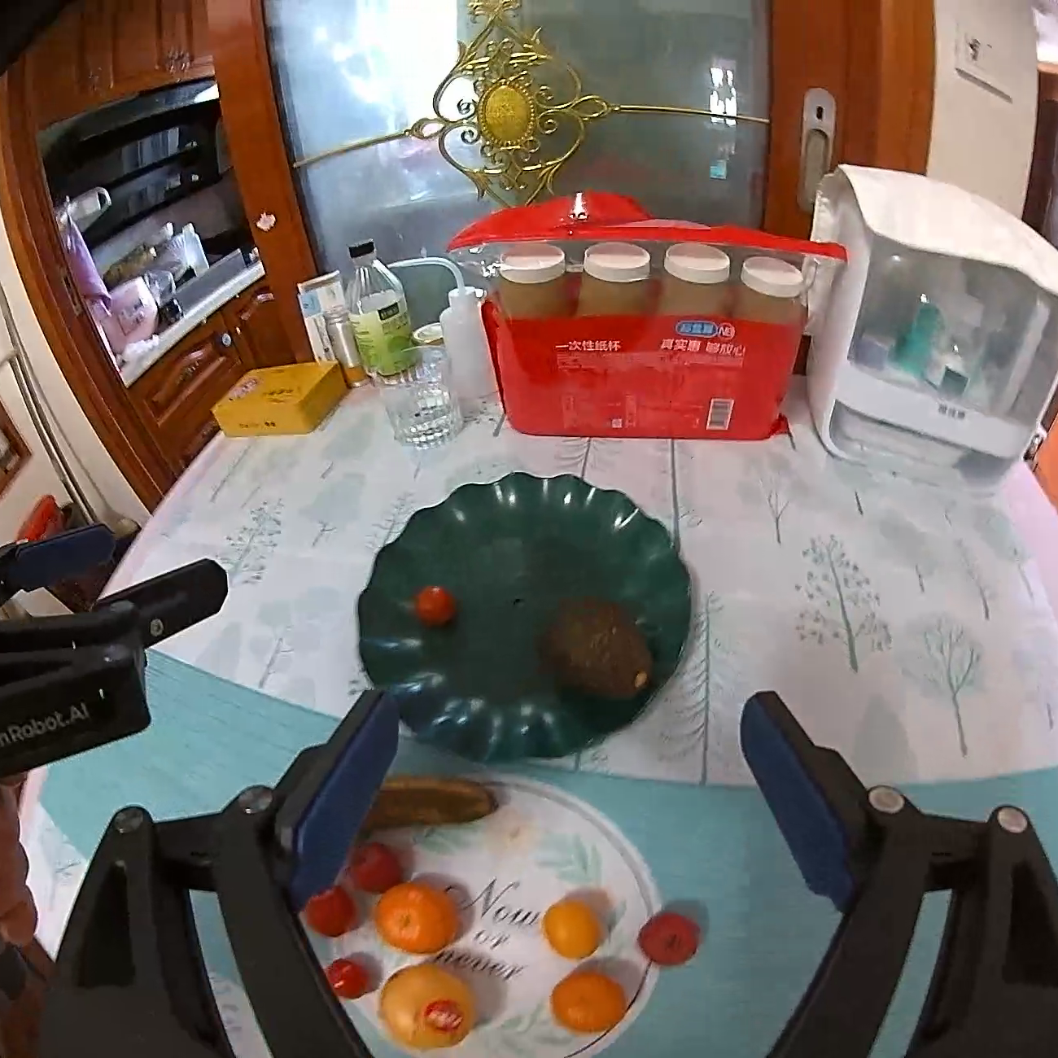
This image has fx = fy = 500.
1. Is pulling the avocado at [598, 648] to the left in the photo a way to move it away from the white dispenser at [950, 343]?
Yes
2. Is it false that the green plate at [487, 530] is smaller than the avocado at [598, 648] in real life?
Yes
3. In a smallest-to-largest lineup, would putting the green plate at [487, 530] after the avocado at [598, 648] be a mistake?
No
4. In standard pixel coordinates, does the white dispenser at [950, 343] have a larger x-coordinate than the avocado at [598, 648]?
Yes
